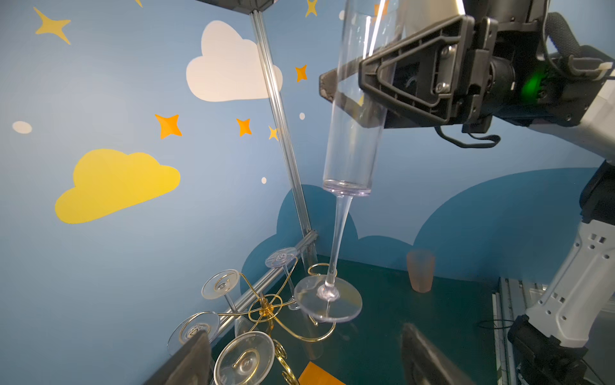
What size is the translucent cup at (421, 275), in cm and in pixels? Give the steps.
Physical span ≈ 12.8 cm
Edge pixels: (421, 250), (421, 292)
Apparent span = 292 - 250 = 42 px
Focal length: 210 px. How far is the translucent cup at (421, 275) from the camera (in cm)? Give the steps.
Distance = focal length · physical span / apparent span = 210 · 12.8 / 42 = 64.0 cm
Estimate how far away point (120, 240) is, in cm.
49.6
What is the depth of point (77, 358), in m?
0.450
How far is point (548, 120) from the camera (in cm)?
23.2
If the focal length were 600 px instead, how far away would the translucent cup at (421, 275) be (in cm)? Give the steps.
Distance = focal length · physical span / apparent span = 600 · 12.8 / 42 = 182.9 cm
